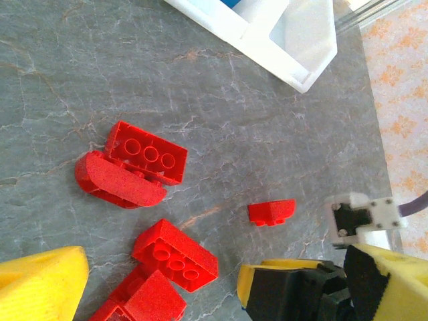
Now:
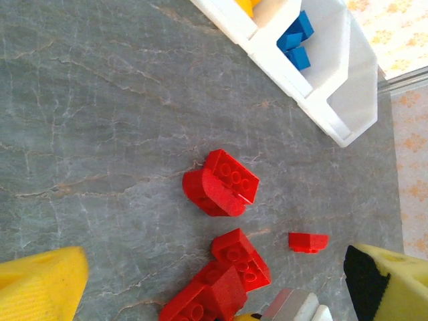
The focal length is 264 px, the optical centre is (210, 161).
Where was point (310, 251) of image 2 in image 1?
[274, 222]
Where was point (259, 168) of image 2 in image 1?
[194, 135]
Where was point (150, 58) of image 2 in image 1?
out of view
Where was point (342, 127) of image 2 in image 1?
[299, 69]
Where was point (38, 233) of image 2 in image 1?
out of view
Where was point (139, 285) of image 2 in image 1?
out of view
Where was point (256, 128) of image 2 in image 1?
[183, 86]
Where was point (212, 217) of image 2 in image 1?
[131, 210]
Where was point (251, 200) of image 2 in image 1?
[179, 179]
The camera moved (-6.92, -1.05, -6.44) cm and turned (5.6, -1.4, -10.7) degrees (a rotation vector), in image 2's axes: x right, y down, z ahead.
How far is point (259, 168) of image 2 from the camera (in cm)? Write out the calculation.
Same point in image 1: (194, 135)
Lens distortion: small
With the camera's turn undone = (194, 135) rotated by (-5.6, 1.4, 10.7) degrees = (203, 159)
Parallax in x = 203 - 259 = -56 px
Pixels from centre = 203 - 210 = -7 px
Depth = (focal length · move right - pixels from centre · move ahead) / parallax = (264 · (-6.92) - (-7) · (-6.44)) / (-56) = (-1826.88 - 45.08) / (-56) = -1871.96 / (-56) = 33.4 cm
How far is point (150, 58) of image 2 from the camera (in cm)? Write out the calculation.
Same point in image 1: out of view, so can't triangulate
Depth ≈ 25.6 cm
